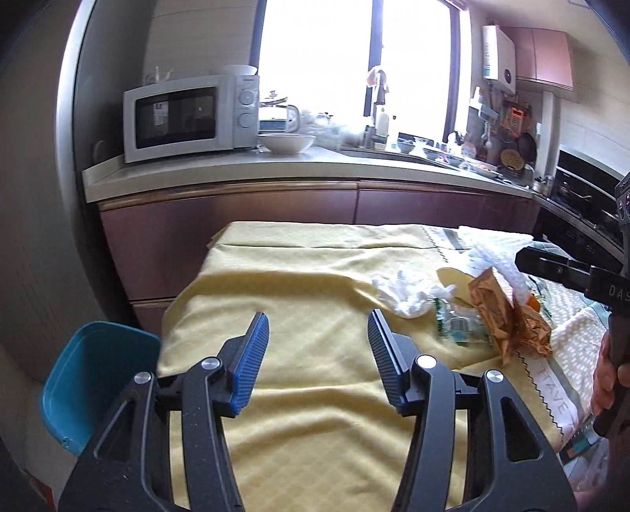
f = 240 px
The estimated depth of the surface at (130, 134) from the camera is 0.523 meters.
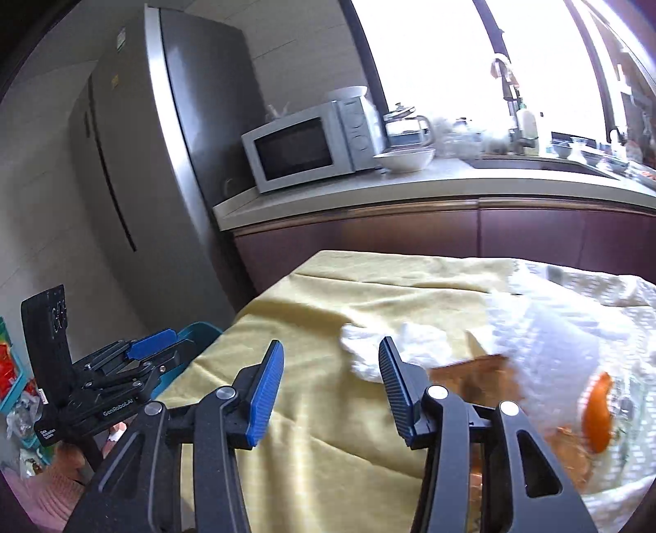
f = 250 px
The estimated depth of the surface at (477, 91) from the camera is 0.756 meters.
